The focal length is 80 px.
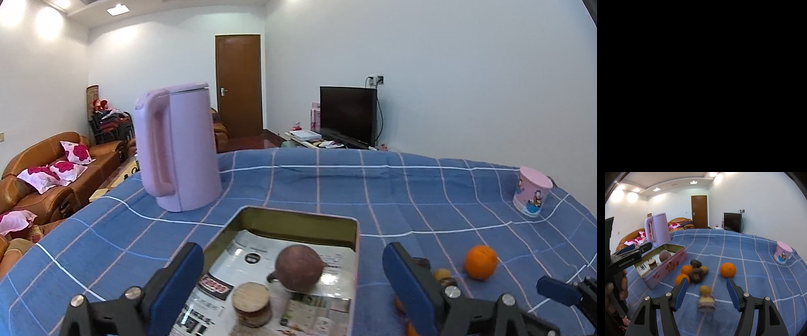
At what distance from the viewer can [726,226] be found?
1938mm

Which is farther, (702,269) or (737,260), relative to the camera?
(737,260)

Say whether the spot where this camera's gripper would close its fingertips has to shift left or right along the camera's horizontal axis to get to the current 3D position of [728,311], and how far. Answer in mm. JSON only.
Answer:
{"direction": "right", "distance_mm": 44}

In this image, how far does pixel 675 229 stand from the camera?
281.6 cm

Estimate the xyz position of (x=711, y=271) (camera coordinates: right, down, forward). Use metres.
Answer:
(0.016, 0.041, 0.237)

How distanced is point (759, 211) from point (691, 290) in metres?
1.490

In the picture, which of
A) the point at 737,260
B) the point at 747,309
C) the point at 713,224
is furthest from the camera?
the point at 713,224

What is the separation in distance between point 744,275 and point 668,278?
0.236 metres

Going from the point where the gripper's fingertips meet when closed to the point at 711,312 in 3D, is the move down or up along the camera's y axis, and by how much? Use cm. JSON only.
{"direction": "down", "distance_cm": 7.3}

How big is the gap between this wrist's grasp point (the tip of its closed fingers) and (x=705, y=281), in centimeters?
7.9

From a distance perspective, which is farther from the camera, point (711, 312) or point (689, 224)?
point (689, 224)

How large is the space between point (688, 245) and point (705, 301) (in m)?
0.344

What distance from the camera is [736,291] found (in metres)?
0.080

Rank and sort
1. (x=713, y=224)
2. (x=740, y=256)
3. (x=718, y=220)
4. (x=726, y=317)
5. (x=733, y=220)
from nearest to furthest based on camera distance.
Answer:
(x=726, y=317)
(x=740, y=256)
(x=733, y=220)
(x=718, y=220)
(x=713, y=224)

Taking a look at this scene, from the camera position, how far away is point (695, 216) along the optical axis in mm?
3840

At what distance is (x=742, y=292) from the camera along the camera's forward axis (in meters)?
0.076

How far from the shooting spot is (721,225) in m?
2.308

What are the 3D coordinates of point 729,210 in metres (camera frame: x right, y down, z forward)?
(0.663, -1.379, 1.838)

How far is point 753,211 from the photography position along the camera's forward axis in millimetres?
1046

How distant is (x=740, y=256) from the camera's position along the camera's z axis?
1.002 ft

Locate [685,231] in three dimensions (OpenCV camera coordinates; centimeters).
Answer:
(-14.4, -18.5, 49.3)

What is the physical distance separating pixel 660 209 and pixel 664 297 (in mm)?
4770

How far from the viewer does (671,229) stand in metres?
2.985

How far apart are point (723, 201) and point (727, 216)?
891mm

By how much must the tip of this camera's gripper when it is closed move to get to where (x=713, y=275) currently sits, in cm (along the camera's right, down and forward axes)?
(1.8, 1.2, 9.6)

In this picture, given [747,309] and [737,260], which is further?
[737,260]

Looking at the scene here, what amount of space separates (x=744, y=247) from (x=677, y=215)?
14.045 ft
